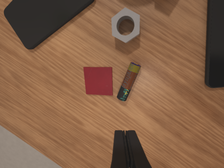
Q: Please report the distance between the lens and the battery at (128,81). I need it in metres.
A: Around 0.183 m.
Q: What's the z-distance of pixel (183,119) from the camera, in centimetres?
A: About 20.3 cm.
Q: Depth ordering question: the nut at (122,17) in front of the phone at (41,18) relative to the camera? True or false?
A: True
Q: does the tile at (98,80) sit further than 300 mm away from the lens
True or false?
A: False
